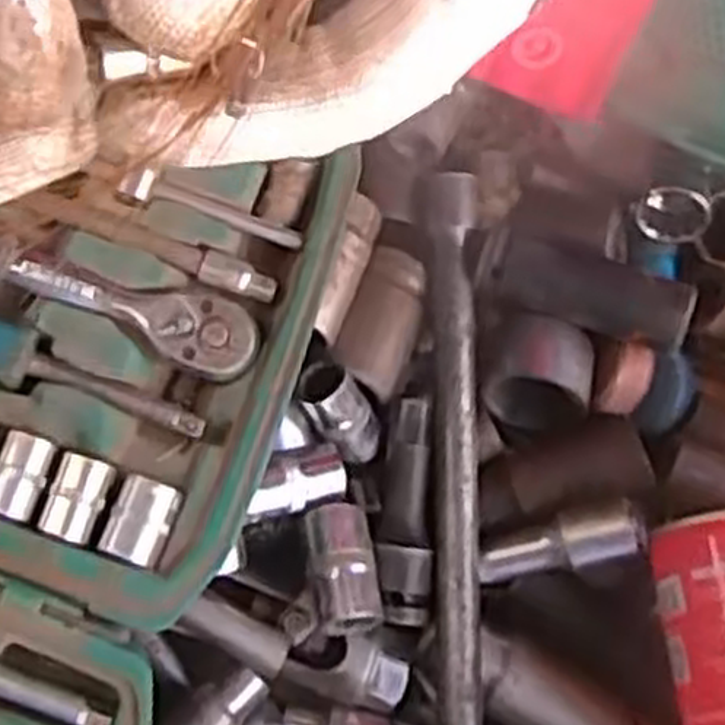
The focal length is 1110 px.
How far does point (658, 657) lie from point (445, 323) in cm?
14.2

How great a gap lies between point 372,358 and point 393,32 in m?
0.226

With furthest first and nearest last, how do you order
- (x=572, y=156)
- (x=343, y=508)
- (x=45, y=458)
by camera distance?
(x=572, y=156) > (x=343, y=508) > (x=45, y=458)

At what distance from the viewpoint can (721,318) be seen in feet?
1.453

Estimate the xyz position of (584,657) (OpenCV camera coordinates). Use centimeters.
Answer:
(7.8, 10.2, 42.9)

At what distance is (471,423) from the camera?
1.405ft

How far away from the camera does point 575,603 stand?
43.8 centimetres

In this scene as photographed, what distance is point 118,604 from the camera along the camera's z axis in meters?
0.345

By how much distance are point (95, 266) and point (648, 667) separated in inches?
9.72

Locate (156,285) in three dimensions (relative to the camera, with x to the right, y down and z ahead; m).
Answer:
(-0.070, -0.026, 0.372)

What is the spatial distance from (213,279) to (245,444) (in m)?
0.057

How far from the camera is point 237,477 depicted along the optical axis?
0.360 metres

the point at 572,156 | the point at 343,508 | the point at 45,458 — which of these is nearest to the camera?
the point at 45,458

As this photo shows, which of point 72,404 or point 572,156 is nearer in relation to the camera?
point 72,404

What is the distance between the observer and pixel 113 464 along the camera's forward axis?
0.358 metres

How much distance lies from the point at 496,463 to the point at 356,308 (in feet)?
0.256

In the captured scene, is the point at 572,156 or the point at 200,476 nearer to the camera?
the point at 200,476

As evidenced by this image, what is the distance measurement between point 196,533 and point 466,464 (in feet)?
0.369

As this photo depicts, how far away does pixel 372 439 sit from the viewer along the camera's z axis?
0.425 metres

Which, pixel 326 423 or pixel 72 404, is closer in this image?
pixel 72 404

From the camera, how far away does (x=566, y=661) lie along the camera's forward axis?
426 mm

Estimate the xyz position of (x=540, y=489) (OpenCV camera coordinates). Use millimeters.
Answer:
(64, 44, 427)

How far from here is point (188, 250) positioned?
14.76 inches
